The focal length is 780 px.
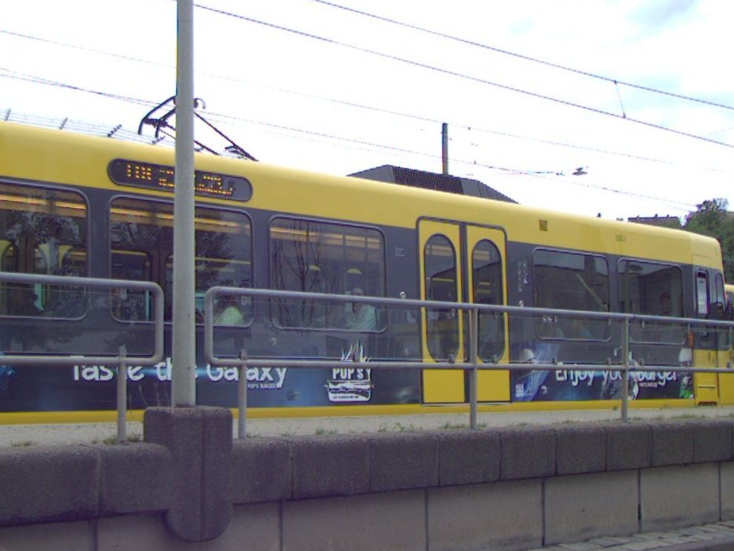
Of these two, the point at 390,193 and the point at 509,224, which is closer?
the point at 390,193

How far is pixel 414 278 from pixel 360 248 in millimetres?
2485

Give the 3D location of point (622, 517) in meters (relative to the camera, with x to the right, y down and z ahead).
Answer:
(2.11, 1.95, 6.79)

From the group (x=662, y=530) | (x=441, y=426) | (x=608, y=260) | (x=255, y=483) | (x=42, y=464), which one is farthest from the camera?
(x=608, y=260)

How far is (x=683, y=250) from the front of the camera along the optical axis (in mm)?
12401

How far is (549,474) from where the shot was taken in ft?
20.7

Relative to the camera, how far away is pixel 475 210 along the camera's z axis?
9755mm

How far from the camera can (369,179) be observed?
8.76 metres

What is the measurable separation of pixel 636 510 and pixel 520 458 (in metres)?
1.62

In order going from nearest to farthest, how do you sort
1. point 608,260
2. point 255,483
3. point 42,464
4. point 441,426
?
point 42,464 → point 255,483 → point 441,426 → point 608,260

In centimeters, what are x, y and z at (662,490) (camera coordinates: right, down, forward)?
(255, 182, 717)

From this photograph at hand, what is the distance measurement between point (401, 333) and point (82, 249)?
3.70 meters

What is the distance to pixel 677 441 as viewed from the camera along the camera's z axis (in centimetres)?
710

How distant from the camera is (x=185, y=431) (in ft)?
13.8

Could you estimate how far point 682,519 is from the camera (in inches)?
284

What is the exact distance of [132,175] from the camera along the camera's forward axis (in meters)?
7.00

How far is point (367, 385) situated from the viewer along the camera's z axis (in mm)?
8389

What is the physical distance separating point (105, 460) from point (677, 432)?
521 centimetres

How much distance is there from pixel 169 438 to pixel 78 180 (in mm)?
3309

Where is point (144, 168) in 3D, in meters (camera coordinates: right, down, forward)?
(-2.05, -0.95, 7.08)

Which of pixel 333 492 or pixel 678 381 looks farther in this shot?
pixel 678 381

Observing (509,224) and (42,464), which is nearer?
(42,464)

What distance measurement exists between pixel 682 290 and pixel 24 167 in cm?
952
